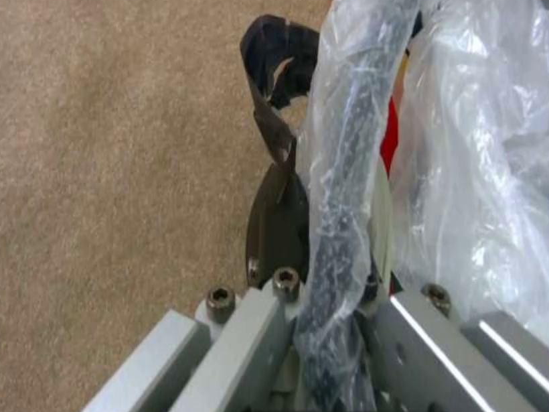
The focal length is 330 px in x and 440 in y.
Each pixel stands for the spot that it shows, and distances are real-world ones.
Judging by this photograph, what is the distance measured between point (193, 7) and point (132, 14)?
89 mm

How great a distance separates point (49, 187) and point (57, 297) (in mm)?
99

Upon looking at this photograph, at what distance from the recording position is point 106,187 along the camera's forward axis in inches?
15.25

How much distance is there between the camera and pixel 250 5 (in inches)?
20.44

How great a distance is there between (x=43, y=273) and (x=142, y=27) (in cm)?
28.3

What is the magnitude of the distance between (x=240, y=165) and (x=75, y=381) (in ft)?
0.830

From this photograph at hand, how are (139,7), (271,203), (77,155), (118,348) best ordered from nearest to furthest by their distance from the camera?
(271,203) → (118,348) → (77,155) → (139,7)

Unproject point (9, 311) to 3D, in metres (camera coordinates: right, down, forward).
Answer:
(-0.270, 0.080, 0.328)

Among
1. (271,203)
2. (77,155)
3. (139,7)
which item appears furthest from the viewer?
(139,7)

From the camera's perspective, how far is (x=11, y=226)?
0.352 metres

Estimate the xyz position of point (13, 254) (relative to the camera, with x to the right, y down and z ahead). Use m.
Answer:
(-0.280, 0.039, 0.345)

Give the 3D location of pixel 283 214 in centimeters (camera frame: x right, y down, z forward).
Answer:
(0.3, 0.2, 11.7)

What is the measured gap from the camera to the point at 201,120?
0.439 m

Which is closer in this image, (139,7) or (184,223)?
(184,223)

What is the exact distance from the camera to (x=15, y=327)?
1.068ft

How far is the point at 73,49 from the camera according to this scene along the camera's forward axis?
434 millimetres

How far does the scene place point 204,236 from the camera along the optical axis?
1.287ft

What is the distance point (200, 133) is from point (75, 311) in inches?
8.36

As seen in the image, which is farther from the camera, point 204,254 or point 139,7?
point 139,7

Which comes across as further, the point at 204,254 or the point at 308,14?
the point at 308,14

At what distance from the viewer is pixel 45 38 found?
430 mm

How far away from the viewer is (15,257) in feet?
1.128

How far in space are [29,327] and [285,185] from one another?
342mm
